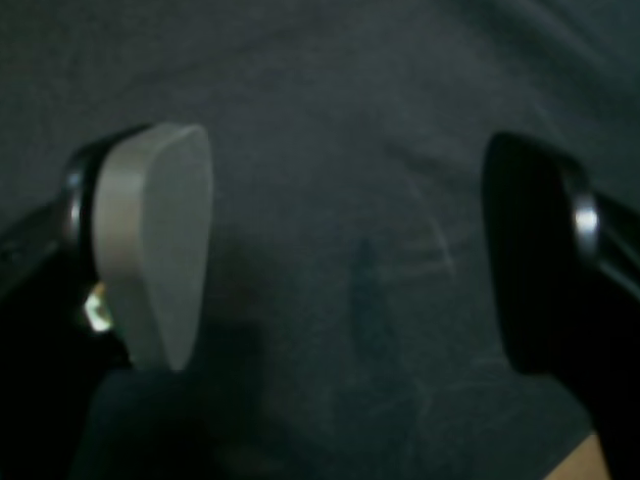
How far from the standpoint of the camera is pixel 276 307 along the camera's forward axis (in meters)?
0.204

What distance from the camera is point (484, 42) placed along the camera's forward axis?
0.230m

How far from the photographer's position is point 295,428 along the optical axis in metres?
0.208

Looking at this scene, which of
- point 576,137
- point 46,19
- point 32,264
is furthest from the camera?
point 576,137

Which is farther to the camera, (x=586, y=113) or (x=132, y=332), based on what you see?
(x=586, y=113)

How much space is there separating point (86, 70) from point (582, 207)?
160mm

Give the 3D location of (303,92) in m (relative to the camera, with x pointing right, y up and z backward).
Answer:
(-0.006, 0.054, -0.205)

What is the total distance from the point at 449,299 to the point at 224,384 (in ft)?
0.311

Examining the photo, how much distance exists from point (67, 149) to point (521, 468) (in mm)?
219

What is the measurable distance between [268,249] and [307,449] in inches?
2.97

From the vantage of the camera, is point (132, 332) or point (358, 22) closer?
point (132, 332)

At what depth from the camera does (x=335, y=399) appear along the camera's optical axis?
0.698 feet

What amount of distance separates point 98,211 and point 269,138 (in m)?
0.127

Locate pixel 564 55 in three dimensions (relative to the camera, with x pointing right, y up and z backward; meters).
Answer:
(0.111, 0.083, -0.245)

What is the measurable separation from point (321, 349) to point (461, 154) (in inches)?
3.83

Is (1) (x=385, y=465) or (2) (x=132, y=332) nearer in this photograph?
(2) (x=132, y=332)

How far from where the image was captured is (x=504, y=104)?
0.234 meters

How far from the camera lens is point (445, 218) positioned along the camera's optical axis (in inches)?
8.92

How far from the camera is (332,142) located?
0.209 m

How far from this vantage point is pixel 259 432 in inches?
8.01

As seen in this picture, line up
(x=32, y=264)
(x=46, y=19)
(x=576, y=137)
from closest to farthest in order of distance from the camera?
(x=32, y=264), (x=46, y=19), (x=576, y=137)

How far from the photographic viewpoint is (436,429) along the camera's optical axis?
0.228 meters

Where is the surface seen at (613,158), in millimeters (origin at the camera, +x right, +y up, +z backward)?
(138, 38, -256)
